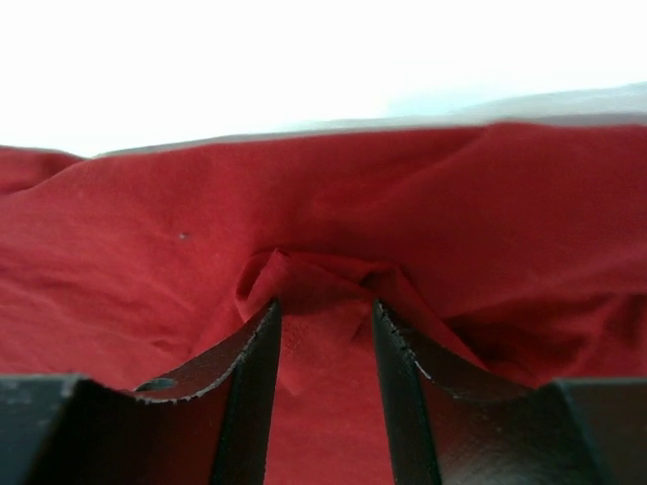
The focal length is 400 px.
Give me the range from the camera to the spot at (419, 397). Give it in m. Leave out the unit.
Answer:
0.072
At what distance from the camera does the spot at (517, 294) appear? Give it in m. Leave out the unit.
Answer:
0.135
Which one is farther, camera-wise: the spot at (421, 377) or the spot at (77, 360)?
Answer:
spot at (77, 360)
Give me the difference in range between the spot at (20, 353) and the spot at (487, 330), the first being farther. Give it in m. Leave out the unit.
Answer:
0.171
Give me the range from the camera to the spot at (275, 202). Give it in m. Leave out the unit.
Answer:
0.153
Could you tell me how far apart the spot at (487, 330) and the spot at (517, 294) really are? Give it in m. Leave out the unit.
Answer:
0.031
